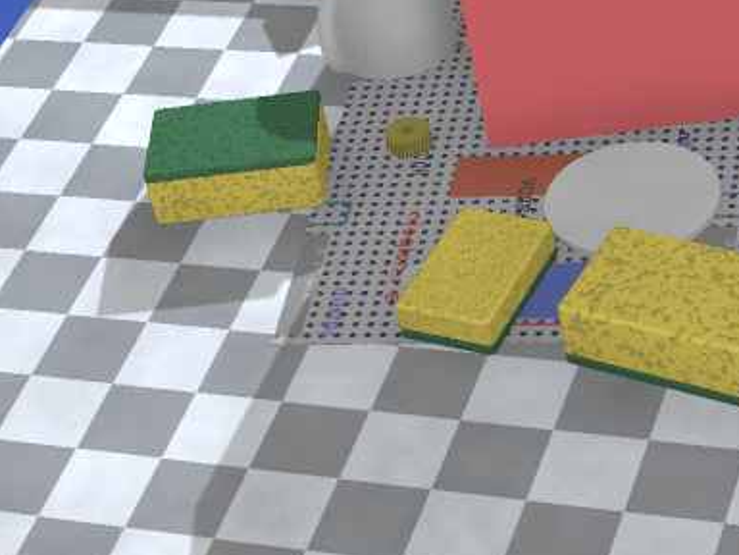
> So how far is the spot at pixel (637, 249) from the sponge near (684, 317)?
0.2 ft
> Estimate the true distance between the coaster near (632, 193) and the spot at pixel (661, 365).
0.5 ft
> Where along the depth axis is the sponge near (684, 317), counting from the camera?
4.2 ft
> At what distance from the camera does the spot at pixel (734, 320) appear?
4.2 ft
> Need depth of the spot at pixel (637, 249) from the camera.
4.4 ft
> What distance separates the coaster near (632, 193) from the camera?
4.7 ft
